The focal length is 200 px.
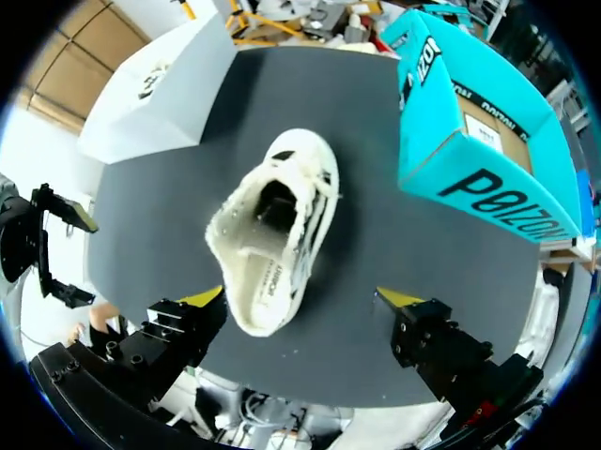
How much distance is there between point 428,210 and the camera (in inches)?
9.48

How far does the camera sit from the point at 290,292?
7.24 inches

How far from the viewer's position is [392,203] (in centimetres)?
25.0

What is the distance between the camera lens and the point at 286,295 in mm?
186

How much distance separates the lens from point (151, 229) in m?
0.30

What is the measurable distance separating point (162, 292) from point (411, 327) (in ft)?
1.21

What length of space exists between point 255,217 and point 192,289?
0.17m

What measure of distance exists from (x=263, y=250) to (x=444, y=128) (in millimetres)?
201

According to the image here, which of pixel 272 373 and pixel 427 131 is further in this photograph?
pixel 272 373

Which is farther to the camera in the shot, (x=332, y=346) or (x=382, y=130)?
(x=382, y=130)

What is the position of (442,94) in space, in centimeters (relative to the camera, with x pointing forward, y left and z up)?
(11.5, -12.7, 11.3)

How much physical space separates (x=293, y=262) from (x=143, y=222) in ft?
1.10

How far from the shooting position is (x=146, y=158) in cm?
32.4

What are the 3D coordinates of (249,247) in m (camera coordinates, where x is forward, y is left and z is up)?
(0.197, 0.051, -0.026)

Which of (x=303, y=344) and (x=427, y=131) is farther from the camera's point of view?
(x=303, y=344)

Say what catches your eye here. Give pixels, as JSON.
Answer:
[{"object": "shoe", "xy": [271, 235]}]

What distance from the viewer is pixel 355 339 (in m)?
0.23

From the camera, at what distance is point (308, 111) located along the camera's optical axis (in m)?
0.28
